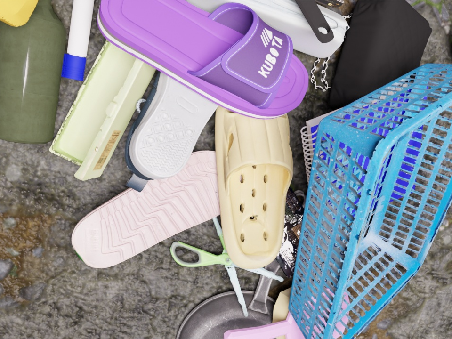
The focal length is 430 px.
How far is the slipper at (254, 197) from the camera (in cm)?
57.3
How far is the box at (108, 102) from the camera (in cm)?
54.7
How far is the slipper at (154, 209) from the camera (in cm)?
58.9
